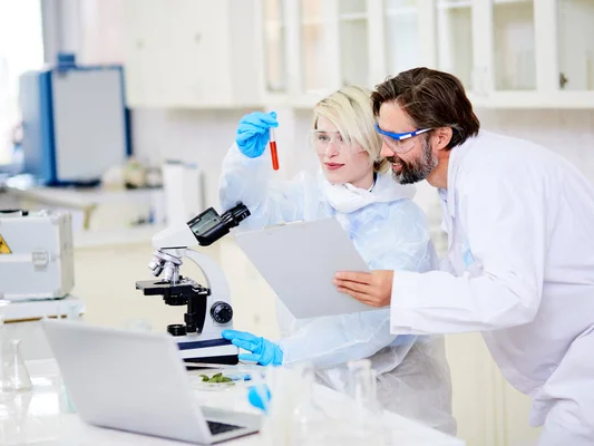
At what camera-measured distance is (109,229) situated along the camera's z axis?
5867mm

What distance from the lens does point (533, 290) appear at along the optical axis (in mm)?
2067

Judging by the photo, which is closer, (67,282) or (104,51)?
(67,282)

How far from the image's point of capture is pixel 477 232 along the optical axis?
2.12 meters

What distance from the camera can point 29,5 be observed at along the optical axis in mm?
7968

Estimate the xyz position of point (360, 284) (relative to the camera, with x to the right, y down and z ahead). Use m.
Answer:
(0.14, 0.14, 2.30)

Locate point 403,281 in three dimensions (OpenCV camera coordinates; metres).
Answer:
(0.23, 0.13, 2.22)

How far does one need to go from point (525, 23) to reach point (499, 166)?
1.07 m

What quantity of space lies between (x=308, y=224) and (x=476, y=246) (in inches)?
14.4

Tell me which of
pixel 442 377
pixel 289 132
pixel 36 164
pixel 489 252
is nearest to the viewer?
pixel 489 252

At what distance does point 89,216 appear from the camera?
599cm

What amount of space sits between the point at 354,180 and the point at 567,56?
29.7 inches

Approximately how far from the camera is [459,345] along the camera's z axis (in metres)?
3.38

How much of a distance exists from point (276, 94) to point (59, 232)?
163 cm

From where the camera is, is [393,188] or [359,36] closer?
[393,188]

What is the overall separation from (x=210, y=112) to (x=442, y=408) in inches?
143

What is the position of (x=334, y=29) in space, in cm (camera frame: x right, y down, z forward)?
(15, -76, 403)

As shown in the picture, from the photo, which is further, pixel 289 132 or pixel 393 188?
pixel 289 132

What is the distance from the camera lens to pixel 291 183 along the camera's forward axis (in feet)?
9.80

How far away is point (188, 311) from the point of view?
2.43 meters

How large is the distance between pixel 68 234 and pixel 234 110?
2.52 metres

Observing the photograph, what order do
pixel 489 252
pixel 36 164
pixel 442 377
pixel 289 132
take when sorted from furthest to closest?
pixel 36 164 → pixel 289 132 → pixel 442 377 → pixel 489 252

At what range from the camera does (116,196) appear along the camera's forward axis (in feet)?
19.3
